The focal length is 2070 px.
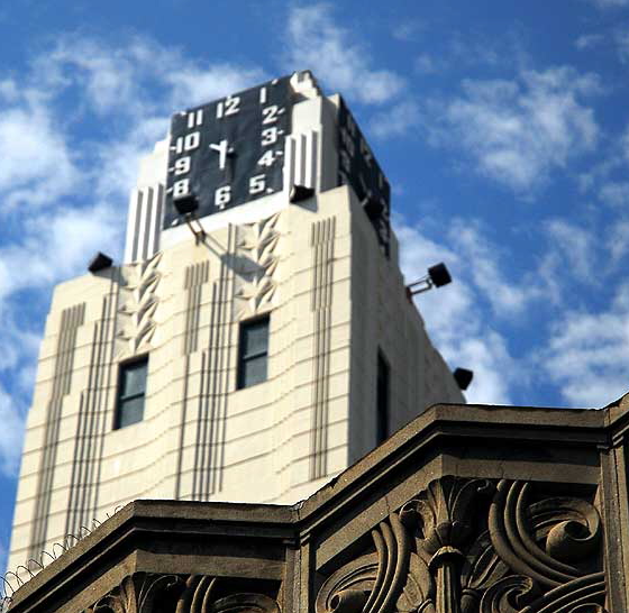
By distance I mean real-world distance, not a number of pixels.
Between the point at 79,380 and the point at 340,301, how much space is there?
32.1ft

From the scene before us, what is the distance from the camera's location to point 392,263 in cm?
6709

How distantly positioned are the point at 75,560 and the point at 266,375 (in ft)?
153

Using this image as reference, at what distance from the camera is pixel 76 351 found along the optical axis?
6650 cm

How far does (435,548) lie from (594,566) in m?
1.06

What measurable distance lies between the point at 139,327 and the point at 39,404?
4176 mm

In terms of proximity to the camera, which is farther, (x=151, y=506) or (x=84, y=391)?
(x=84, y=391)

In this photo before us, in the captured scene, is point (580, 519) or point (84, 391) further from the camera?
point (84, 391)

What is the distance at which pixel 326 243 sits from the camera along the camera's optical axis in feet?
207

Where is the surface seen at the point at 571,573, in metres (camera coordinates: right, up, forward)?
(1.70, -1.76, 13.70)

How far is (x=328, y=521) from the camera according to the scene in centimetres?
1450

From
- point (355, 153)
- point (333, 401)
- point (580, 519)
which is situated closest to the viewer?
point (580, 519)

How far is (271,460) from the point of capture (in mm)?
58824

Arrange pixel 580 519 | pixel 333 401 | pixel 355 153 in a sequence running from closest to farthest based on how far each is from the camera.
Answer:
pixel 580 519 < pixel 333 401 < pixel 355 153

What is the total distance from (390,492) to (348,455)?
42.3m

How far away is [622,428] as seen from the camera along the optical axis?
1420 centimetres

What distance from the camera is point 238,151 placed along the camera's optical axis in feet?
226

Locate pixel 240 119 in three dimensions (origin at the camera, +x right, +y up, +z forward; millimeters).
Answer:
(-2481, 6306, 69876)

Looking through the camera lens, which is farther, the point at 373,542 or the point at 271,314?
the point at 271,314

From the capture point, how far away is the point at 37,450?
213 feet

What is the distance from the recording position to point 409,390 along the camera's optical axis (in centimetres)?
6452

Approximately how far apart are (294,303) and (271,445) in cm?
504

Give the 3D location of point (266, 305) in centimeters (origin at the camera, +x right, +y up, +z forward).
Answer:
(-145, 2, 6299)
